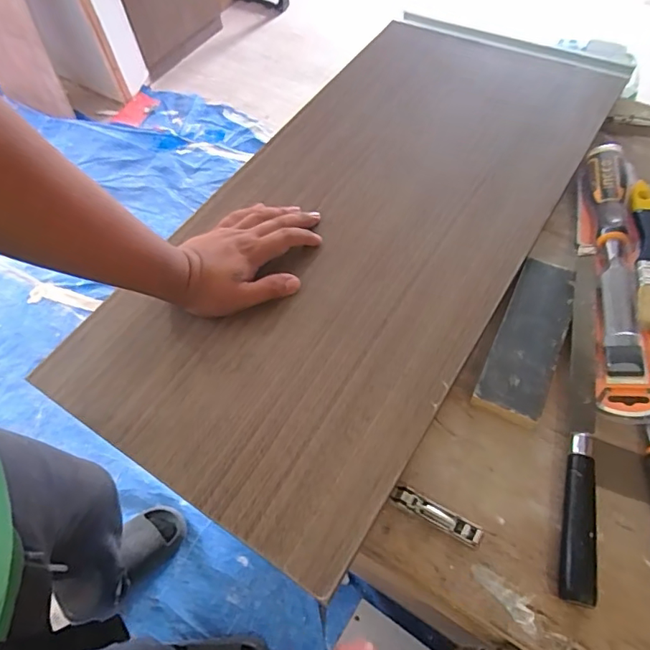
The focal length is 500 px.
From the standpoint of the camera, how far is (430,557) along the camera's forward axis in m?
0.396

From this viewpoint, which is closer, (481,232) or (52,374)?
(52,374)

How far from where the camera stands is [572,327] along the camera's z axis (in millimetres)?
474

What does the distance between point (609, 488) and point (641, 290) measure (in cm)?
18.0

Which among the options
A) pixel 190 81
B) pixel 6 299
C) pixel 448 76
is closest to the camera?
pixel 448 76

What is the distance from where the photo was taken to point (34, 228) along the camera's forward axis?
1.120ft

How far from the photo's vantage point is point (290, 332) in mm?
480

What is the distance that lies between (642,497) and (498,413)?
0.419ft

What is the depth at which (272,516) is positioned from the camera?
0.390 meters

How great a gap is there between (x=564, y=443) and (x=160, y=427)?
1.168 ft

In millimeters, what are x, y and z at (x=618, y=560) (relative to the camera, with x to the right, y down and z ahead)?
(229, 183, 388)

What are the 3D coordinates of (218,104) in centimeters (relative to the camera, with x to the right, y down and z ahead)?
(-41.3, -85.5, 193.2)

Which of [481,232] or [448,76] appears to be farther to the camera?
[448,76]

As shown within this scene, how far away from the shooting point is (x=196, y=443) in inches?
16.92

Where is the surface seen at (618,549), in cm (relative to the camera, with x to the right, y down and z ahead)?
(23.0, 17.7, 39.2)

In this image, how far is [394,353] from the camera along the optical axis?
0.456 m

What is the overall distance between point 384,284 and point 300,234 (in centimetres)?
10.1

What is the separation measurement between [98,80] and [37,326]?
1081mm

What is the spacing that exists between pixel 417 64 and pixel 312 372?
0.501 meters

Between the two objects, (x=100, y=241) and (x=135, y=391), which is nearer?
(x=100, y=241)

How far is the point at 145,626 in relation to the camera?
1033 millimetres

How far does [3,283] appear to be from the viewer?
1.532 metres

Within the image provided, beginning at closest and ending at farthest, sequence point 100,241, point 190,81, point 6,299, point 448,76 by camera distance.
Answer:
point 100,241 → point 448,76 → point 6,299 → point 190,81
